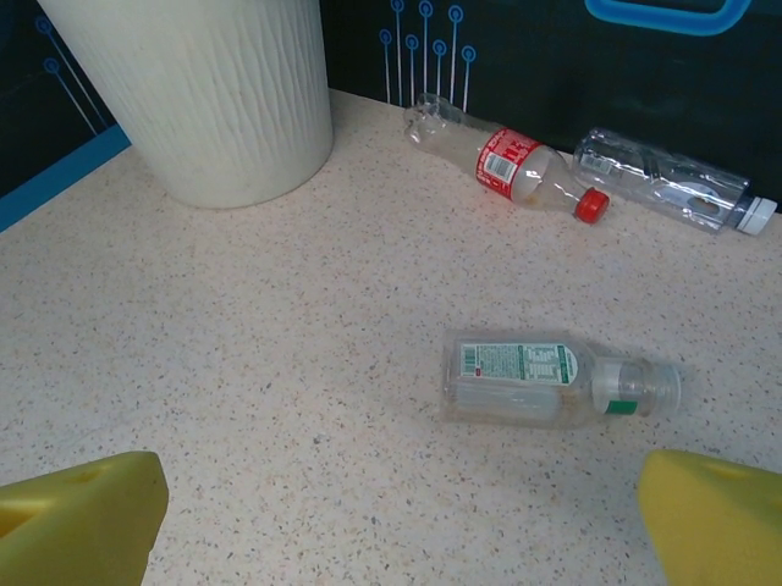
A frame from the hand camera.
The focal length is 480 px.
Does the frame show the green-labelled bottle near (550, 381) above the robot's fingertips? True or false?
True
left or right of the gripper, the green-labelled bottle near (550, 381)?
Right
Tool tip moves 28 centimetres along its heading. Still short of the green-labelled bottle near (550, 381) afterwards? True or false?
False
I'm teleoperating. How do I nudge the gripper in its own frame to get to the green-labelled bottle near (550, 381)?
Right by 10.1 centimetres; down by 11.5 centimetres; forward by 18.8 centimetres
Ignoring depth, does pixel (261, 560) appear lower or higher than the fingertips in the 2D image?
Lower
